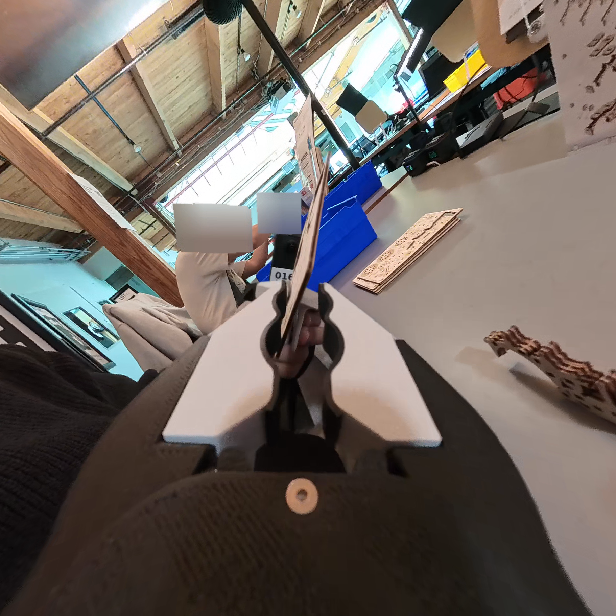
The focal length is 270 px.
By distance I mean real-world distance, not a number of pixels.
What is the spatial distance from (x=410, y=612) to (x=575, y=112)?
48.4 centimetres

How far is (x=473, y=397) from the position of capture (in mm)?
191

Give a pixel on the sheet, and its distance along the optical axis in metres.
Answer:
(311, 229), 0.145 metres

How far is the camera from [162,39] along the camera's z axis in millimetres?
2910

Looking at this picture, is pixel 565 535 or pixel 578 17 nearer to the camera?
pixel 565 535

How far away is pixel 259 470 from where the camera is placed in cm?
23.8

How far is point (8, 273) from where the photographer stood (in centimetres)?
363.1

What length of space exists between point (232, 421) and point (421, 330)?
0.253 m

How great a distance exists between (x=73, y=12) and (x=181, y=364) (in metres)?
2.796

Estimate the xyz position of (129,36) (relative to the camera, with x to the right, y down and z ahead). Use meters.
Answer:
(-1.862, -2.839, 2.815)

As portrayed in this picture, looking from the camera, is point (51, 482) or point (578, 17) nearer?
point (51, 482)

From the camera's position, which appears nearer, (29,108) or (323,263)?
(323,263)

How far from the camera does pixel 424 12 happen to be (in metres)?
1.569

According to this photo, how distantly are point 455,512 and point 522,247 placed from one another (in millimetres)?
308

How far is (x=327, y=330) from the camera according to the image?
10.6 centimetres

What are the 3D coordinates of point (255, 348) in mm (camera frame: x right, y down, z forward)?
(-17, 13, 89)

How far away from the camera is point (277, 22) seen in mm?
4531

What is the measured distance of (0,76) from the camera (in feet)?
5.319
